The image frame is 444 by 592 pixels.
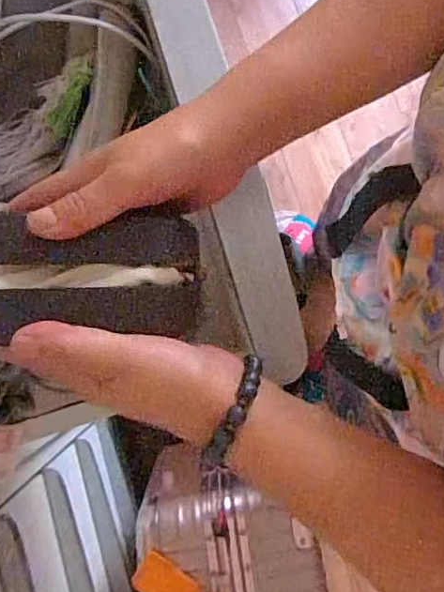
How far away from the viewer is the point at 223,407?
0.932ft

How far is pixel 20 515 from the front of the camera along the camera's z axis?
0.886 meters

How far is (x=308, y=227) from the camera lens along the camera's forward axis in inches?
51.48

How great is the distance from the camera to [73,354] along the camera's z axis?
11.12 inches

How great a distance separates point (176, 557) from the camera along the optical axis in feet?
2.425

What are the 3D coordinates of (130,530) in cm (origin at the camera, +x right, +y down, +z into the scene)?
(-15.3, 37.2, 97.3)

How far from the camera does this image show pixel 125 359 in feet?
0.934

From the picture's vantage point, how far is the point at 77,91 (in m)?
0.438

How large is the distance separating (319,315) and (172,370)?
103.1cm

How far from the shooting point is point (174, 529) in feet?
2.470

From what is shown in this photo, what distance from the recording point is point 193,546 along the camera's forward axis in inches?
29.43

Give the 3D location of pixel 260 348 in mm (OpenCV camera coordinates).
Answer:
(26, 31, 384)

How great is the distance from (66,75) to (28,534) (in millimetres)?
707

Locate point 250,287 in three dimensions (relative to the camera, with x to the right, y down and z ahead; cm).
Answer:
(2.0, -1.0, 39.0)
